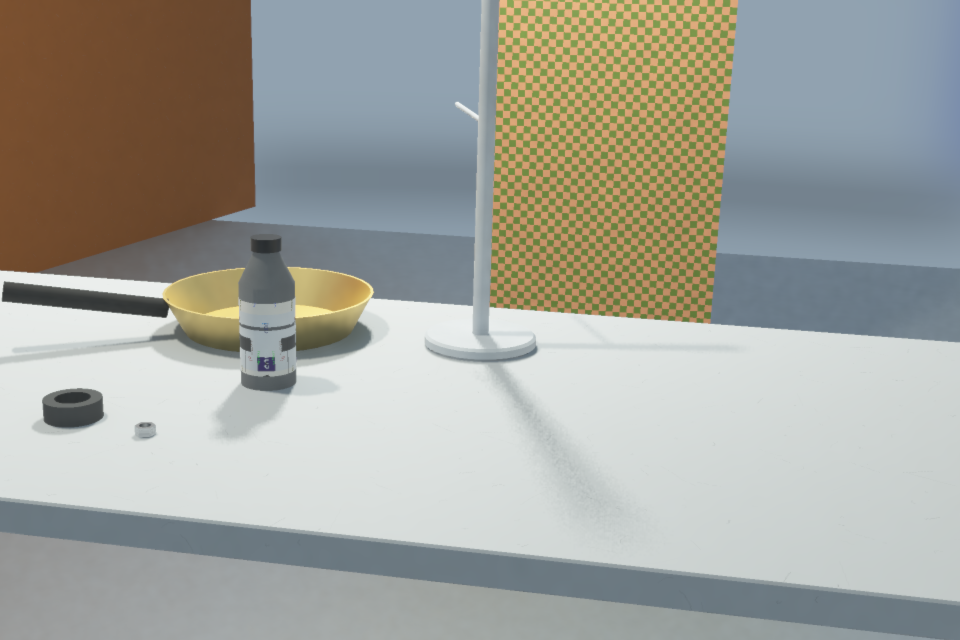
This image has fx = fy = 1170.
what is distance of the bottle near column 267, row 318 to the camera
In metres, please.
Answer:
I'd say 1.137 m.
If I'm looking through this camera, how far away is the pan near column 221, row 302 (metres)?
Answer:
I'd estimate 1.426 m.
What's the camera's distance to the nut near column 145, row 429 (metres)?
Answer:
1.029 m, roughly.
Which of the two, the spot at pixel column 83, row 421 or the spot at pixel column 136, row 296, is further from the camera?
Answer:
the spot at pixel column 136, row 296
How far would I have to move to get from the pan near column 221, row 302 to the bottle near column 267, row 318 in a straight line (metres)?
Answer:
It comes to 0.310 m.
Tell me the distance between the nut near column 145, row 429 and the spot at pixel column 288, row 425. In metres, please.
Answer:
0.126 m
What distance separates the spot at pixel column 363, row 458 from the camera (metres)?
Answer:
Around 1.000 m.
